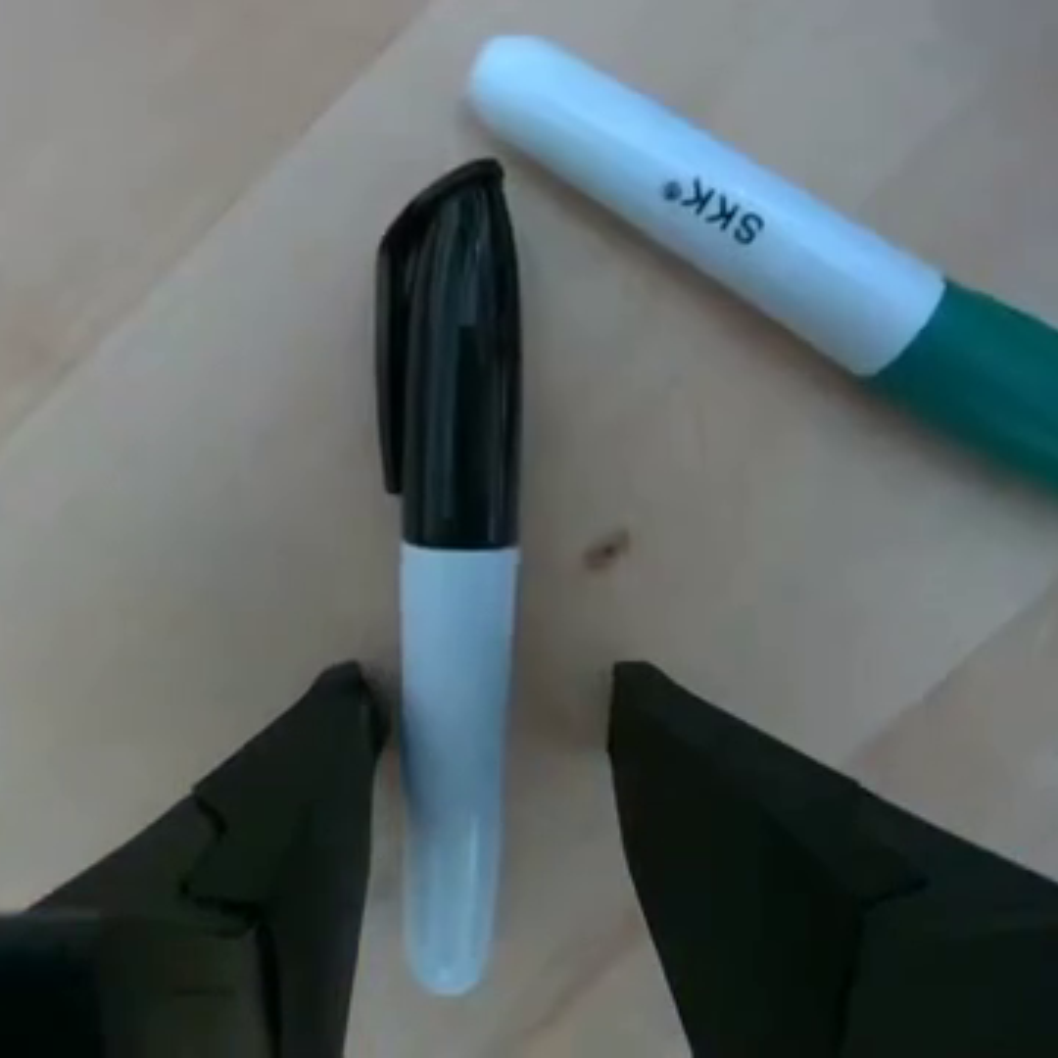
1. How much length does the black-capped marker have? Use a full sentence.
Measured end to end, the black-capped marker is approximately 8.5 centimetres.
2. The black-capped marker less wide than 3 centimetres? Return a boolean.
True
